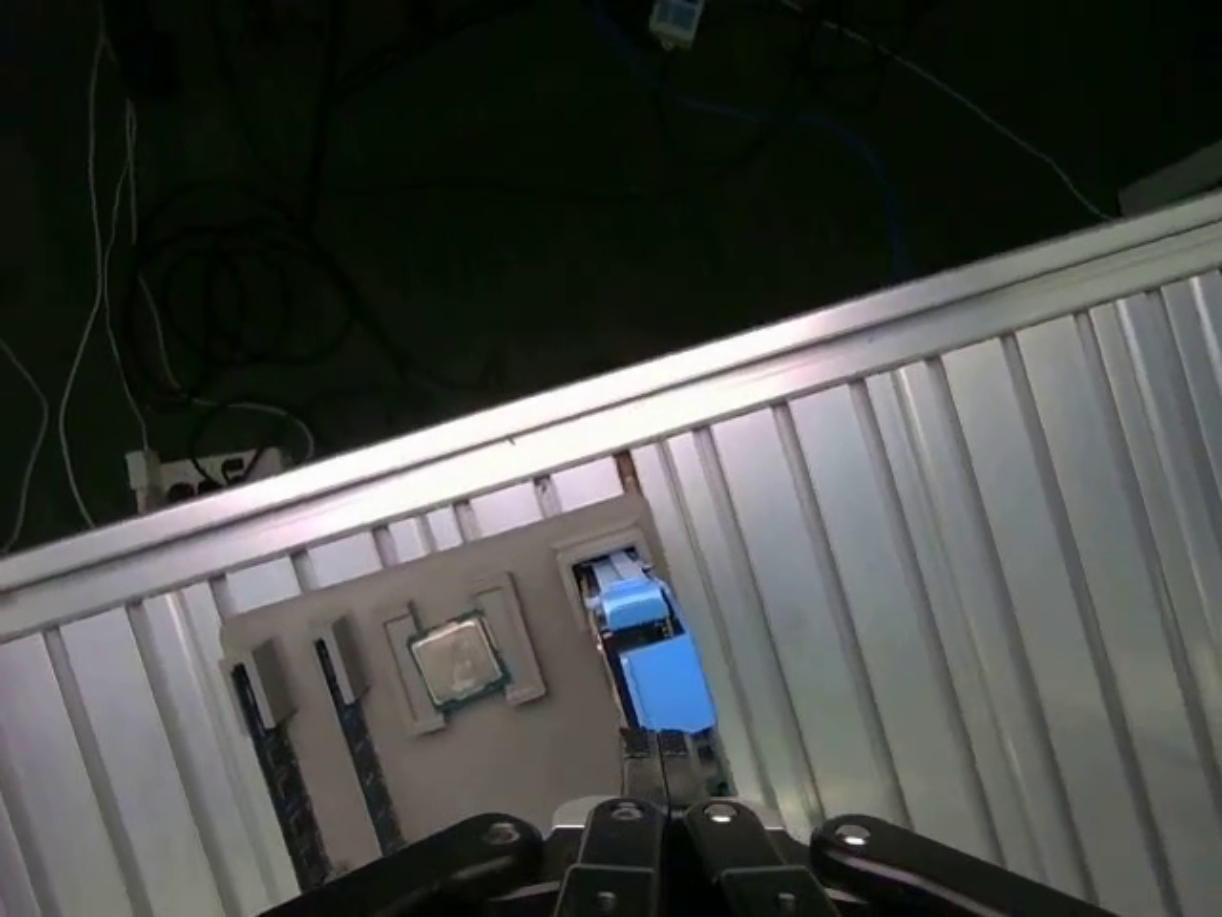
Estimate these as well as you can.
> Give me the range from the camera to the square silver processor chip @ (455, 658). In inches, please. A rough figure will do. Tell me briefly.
From the lens, the square silver processor chip @ (455, 658) is about 13 in away.
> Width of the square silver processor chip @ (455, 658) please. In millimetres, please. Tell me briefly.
Side to side, the width of the square silver processor chip @ (455, 658) is about 32 mm.
